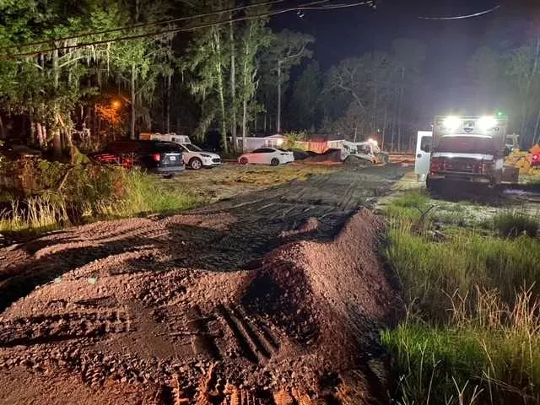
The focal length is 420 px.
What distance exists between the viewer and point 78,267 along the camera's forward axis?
565cm

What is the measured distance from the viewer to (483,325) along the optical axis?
432 centimetres

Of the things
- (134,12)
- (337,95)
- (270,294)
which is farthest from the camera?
(337,95)

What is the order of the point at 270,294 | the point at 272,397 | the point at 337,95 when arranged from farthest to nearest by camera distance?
the point at 337,95 > the point at 270,294 > the point at 272,397

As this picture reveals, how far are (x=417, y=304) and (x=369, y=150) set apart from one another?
2860 cm

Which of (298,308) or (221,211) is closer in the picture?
(298,308)

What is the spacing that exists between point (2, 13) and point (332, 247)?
1942 centimetres

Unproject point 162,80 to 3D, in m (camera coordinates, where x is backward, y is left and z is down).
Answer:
(-44.28, 11.41, -12.93)

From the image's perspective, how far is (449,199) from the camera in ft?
48.4

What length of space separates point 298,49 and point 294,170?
28.5 meters

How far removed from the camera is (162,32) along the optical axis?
26.8ft

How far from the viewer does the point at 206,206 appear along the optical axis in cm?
1225

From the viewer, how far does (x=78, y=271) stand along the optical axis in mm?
5465

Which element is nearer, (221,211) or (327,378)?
(327,378)

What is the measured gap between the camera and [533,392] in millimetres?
3453

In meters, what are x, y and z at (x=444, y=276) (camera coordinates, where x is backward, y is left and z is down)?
(-6.56, -2.74, 1.16)

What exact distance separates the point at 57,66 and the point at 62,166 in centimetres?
1382

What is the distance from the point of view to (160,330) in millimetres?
4266

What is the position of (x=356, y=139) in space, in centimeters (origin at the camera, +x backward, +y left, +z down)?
(-5638, -1168, -849)

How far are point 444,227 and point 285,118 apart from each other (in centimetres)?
5818

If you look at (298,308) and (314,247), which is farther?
(314,247)

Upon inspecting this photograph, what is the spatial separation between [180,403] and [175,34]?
37.4 meters

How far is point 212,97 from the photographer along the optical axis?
126 ft
